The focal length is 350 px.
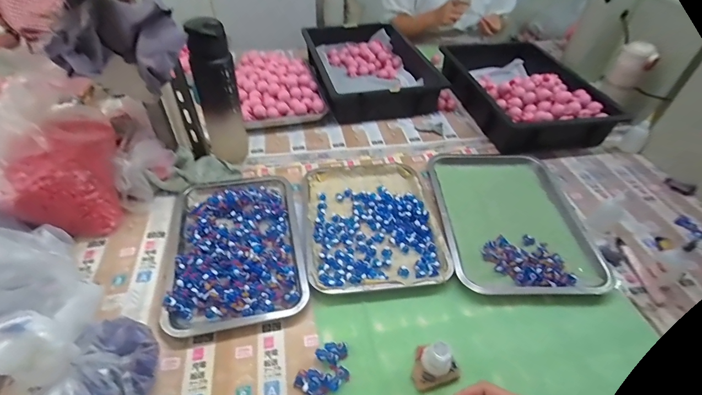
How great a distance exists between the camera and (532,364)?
50.1 cm

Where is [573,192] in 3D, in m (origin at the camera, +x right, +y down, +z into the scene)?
(0.482, -0.010, 0.754)

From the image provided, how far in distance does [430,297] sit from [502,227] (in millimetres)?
221

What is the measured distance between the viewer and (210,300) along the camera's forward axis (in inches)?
20.63

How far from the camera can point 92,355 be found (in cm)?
39.7

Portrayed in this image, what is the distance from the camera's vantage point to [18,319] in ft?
1.211

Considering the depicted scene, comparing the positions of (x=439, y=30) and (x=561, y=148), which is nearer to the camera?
(x=561, y=148)

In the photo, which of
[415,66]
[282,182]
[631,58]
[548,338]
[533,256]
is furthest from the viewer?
[415,66]

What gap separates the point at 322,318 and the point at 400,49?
935 mm

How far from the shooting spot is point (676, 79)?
0.817 metres

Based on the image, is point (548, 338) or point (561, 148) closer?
point (548, 338)

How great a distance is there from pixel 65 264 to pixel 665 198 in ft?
3.663

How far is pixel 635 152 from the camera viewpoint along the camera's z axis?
85.5 centimetres

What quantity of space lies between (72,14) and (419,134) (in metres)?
0.702

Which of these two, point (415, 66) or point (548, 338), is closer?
point (548, 338)

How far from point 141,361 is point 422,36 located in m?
1.411

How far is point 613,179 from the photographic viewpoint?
788 mm

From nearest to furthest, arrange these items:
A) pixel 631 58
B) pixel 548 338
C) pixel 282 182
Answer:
pixel 548 338 → pixel 282 182 → pixel 631 58

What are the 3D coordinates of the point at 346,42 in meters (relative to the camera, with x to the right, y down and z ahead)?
(-0.014, -0.531, 1.190)

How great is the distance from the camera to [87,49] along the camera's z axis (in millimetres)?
483

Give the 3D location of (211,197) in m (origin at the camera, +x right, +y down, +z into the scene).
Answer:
(-0.260, 0.001, 0.650)

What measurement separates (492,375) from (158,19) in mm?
699

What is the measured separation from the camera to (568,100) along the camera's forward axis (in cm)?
84.0
